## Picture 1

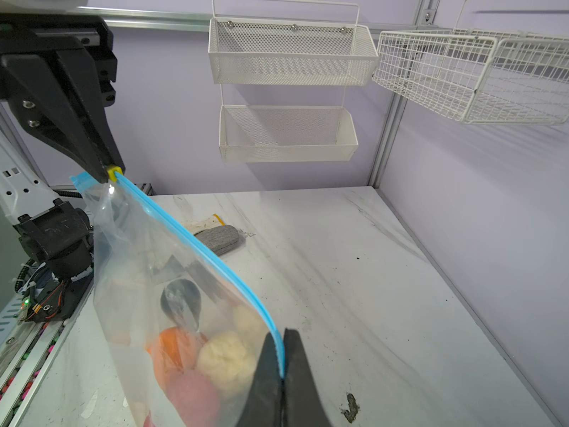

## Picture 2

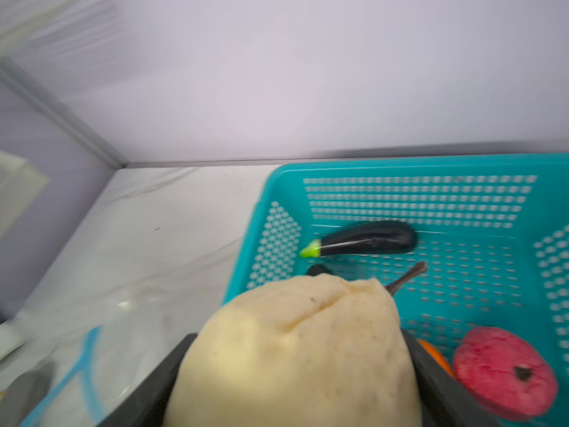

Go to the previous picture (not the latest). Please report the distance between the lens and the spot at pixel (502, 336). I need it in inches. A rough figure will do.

17 in.

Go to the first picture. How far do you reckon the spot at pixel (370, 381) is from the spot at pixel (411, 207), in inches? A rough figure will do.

17 in.

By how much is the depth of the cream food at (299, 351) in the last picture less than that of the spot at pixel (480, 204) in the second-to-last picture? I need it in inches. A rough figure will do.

16 in.

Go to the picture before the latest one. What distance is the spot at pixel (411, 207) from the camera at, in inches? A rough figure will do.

26 in.

